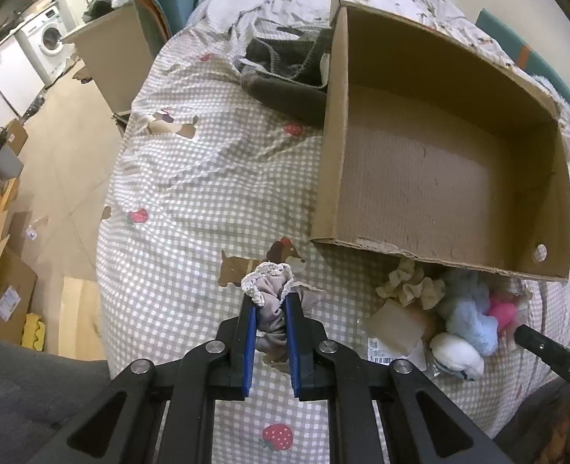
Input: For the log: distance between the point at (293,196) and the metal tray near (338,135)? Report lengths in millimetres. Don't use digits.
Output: No metal tray in this image.
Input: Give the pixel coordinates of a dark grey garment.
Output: (285,79)
